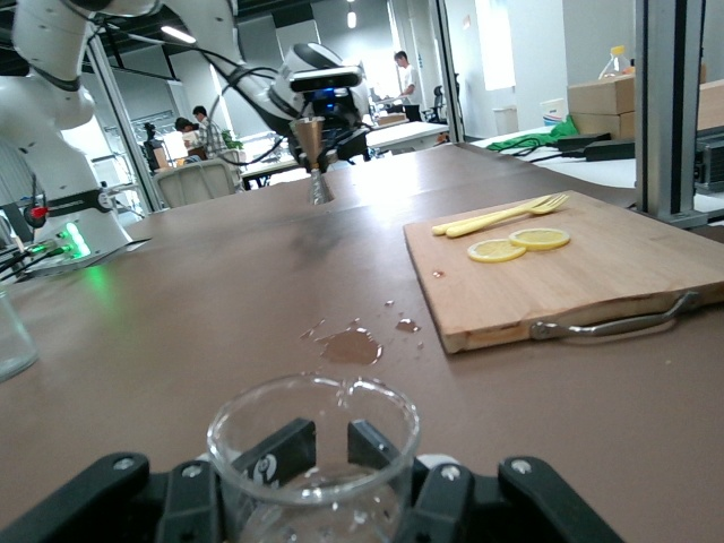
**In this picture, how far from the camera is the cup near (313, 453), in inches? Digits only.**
5.6

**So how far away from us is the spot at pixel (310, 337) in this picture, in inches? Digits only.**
15.6

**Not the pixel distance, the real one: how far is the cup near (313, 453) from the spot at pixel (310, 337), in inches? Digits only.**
10.1

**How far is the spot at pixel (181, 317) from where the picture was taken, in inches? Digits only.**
20.4

